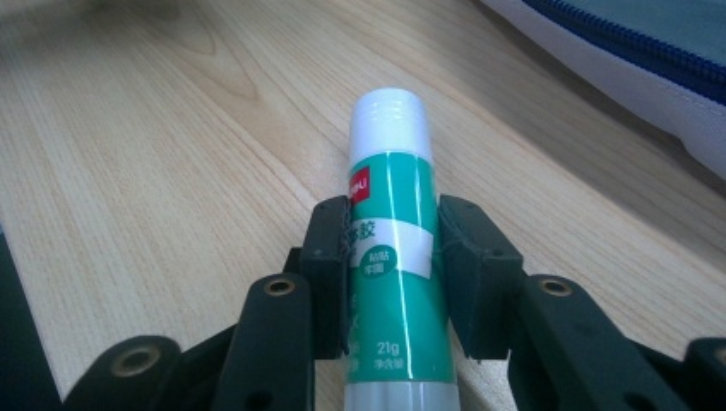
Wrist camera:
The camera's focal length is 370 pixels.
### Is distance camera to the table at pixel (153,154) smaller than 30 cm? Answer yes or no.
yes

